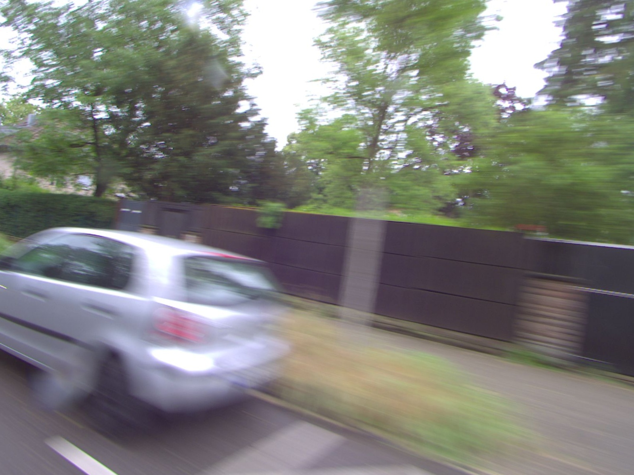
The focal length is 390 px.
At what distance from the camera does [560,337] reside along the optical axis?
6.51 metres

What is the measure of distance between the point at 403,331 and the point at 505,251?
7.58 feet

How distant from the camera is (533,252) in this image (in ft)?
22.4

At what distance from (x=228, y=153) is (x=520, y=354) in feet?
30.8

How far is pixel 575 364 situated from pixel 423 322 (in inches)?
99.4

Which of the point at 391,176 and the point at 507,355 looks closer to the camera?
the point at 507,355

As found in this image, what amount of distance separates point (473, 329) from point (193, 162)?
861cm

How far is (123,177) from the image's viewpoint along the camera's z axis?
517 inches

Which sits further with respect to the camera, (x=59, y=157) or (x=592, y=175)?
(x=59, y=157)

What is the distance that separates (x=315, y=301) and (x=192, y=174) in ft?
17.7

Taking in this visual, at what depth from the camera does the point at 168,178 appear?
39.2ft

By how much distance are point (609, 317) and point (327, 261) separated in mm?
5019

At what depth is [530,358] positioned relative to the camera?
6679mm

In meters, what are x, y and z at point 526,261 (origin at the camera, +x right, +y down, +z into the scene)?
(3.55, 0.39, 6.86)

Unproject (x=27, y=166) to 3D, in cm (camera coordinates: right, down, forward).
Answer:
(-1028, -242, 1337)

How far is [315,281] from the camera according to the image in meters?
8.74

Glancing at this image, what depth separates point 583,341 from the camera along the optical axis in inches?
267

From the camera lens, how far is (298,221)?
357 inches

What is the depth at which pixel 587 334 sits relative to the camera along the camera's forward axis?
6.79m

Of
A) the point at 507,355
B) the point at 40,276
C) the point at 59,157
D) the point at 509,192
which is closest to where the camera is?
the point at 40,276

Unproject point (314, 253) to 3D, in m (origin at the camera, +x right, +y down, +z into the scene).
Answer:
(-0.08, 0.35, 8.77)

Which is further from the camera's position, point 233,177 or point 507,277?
point 233,177

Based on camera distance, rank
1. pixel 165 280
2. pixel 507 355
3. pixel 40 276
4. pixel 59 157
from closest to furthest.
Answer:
pixel 165 280, pixel 40 276, pixel 507 355, pixel 59 157
